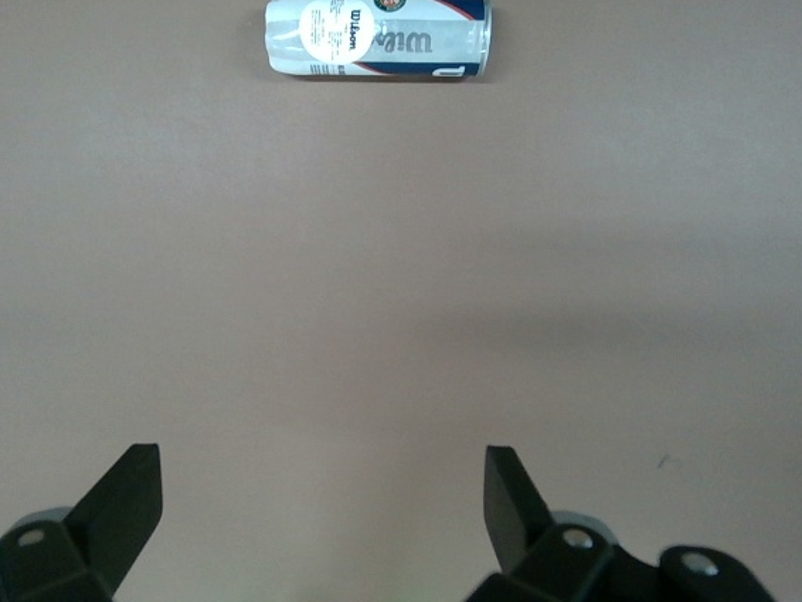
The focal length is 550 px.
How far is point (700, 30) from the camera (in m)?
0.562
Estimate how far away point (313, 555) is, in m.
0.671
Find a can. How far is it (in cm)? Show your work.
Pixel: (376, 36)
Endpoints: (265, 34), (490, 37)
Size in pixels = sqrt((490 - 265)^2 + (37 - 34)^2) = 225 px
Real size: about 21.0 cm
Depth = focal length * real size / size in pixels = 550 * 21.0 / 225 = 51.3 cm
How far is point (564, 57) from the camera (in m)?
0.571
